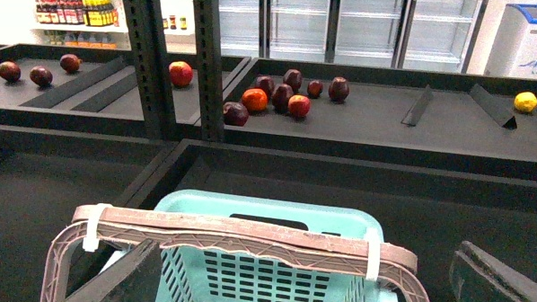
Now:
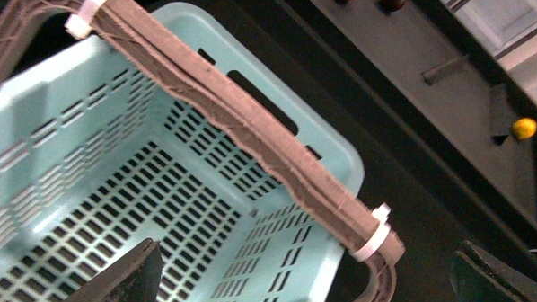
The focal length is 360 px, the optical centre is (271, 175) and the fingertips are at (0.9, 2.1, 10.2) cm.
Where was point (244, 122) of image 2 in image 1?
[222, 234]
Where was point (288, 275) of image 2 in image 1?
out of view
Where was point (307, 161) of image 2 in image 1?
[283, 232]
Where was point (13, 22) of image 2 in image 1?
[54, 267]
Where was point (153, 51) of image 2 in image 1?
[141, 228]
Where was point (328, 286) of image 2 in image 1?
out of view
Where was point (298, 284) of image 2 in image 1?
out of view
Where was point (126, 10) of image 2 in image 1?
[114, 215]
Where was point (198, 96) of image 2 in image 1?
[183, 237]
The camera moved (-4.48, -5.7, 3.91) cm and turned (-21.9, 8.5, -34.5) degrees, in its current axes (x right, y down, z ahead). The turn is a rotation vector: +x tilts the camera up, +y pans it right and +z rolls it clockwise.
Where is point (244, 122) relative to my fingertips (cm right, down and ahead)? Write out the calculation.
Match in image 1: (222, 234)
Lens distortion: small
Corrected for the turn = (222, 234) rotated by (21.9, -8.5, 34.5) degrees = (182, 45)
Shift in y = 45 - 122 = -77 px
Pixels from centre = 45 - 175 = -130 px
Depth = (focal length * move down - pixels from centre * move ahead) / shift = (360 * (-5.7) - (-130) * 3.91) / (-77) = (-2052 - (-508.3)) / (-77) = -1543.7 / (-77) = 20.0 cm
Right of the camera = (x - centre x) * depth / focal length = (244 - 271) * 20.0 / 360 = -1.5 cm
Down from the camera = (y - centre y) * depth / focal length = (122 - 175) * 20.0 / 360 = -2.9 cm
From the fingertips = (right, down, depth) - fingertips = (-1.5, -2.9, 20.0) - (0.9, 2.1, 10.2) = (-2.4, -5.0, 9.8) cm
If I closed now, would that point be between the fingertips? no
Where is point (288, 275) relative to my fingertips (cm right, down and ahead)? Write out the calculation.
Match in image 1: out of view, so can't triangulate
Depth by eye ~ 35.3 cm
Right of the camera = (x - centre x) * depth / focal length = (288 - 271) * 35.3 / 360 = 1.7 cm
Down from the camera = (y - centre y) * depth / focal length = (275 - 175) * 35.3 / 360 = 9.8 cm
From the fingertips = (right, down, depth) - fingertips = (1.7, 9.8, 35.3) - (0.9, 2.1, 10.2) = (0.8, 7.7, 25.1) cm
If I closed now, would that point be between the fingertips? no
